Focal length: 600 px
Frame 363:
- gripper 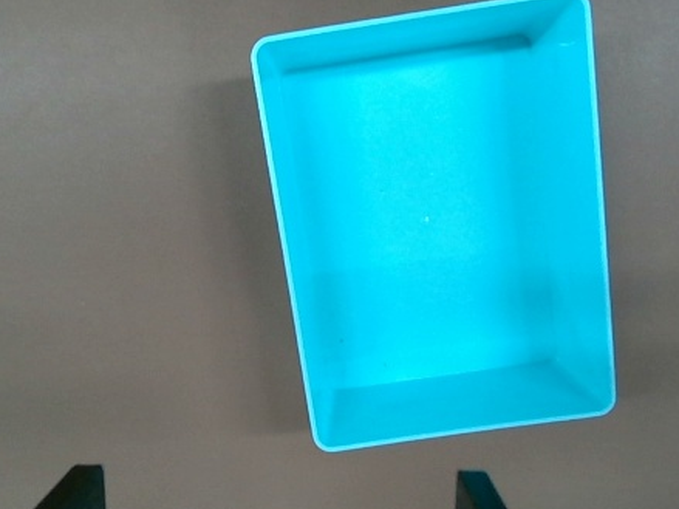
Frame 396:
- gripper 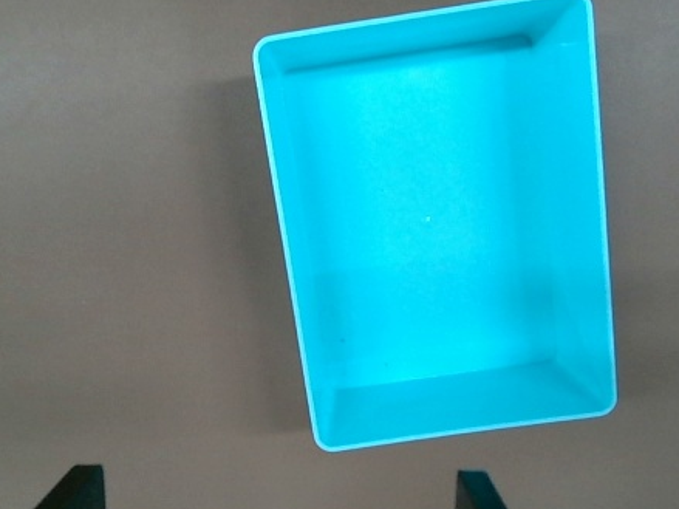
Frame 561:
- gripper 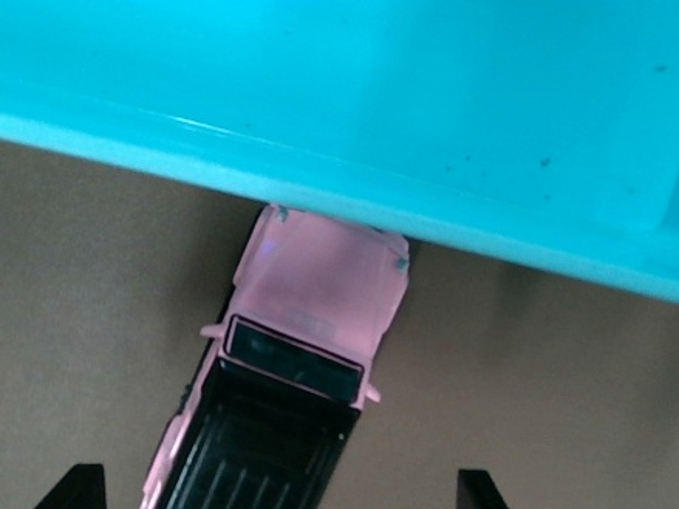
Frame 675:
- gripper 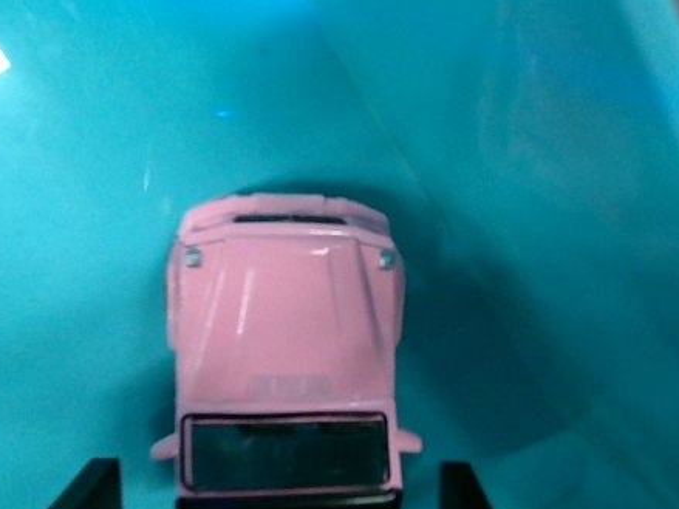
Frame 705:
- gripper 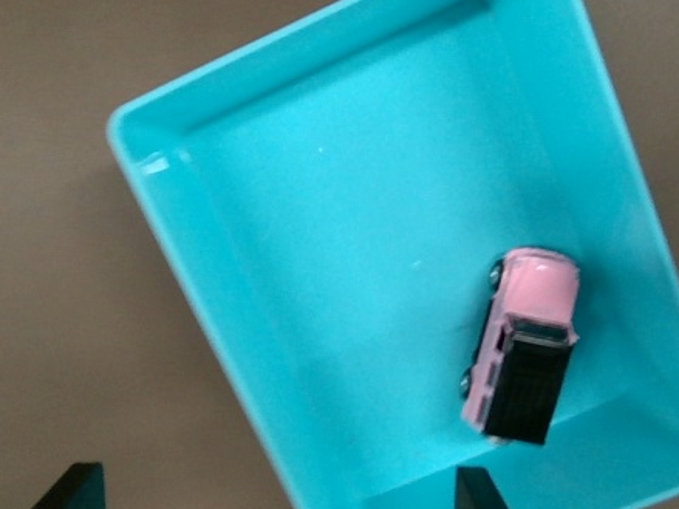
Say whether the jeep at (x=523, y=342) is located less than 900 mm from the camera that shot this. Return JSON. {"estimate": true}
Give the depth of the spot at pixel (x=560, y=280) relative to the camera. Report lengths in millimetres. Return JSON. {"estimate_mm": 392}
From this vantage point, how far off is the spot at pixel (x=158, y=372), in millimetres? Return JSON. {"estimate_mm": 424}
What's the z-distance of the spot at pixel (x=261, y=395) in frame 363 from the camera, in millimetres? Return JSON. {"estimate_mm": 569}
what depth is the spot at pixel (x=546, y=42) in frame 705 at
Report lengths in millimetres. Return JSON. {"estimate_mm": 335}
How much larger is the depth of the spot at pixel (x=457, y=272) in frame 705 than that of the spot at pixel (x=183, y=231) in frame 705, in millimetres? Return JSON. {"estimate_mm": 82}
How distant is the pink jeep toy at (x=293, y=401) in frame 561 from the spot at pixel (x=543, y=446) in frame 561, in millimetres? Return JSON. {"estimate_mm": 109}
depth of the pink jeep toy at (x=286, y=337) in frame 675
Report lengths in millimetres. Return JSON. {"estimate_mm": 130}
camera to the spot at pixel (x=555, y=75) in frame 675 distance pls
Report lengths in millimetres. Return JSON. {"estimate_mm": 85}
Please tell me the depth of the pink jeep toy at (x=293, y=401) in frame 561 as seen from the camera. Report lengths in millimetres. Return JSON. {"estimate_mm": 165}
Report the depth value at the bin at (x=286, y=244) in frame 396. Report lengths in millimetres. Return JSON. {"estimate_mm": 439}
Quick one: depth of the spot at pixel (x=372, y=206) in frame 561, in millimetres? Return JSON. {"estimate_mm": 103}
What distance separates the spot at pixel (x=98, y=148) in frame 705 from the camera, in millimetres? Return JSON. {"estimate_mm": 398}
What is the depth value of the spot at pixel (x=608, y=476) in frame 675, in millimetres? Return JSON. {"estimate_mm": 177}
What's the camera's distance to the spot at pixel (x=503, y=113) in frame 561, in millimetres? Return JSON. {"estimate_mm": 204}
